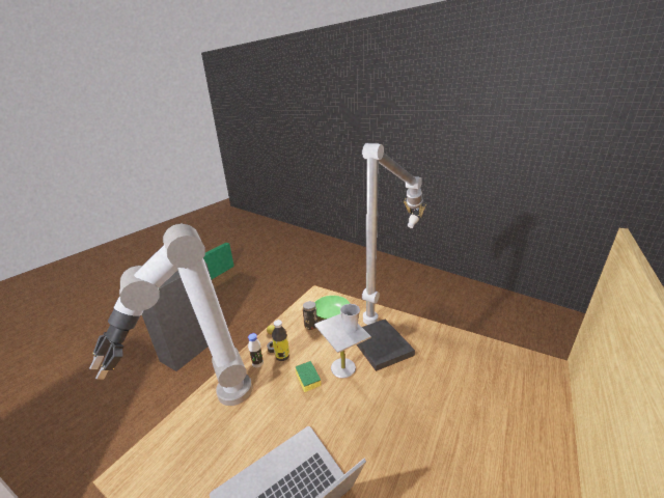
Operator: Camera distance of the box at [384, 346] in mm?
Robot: 1267 millimeters
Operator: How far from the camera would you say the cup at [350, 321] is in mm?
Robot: 1079 millimeters
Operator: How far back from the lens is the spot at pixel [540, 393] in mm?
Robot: 1079 millimeters
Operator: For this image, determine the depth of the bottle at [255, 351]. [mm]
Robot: 1198 millimeters
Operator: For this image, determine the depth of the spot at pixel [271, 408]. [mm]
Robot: 1071 millimeters
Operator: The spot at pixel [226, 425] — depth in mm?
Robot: 1019 millimeters
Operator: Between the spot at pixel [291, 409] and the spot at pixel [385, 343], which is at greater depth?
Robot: the spot at pixel [385, 343]
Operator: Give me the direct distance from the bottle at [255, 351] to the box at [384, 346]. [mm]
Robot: 506 millimeters
